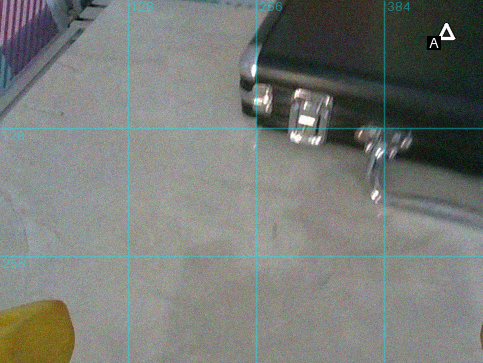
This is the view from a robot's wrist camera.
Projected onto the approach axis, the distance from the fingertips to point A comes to 22.4 centimeters.
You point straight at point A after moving 11.9 centimeters right and 3.4 centimeters up.
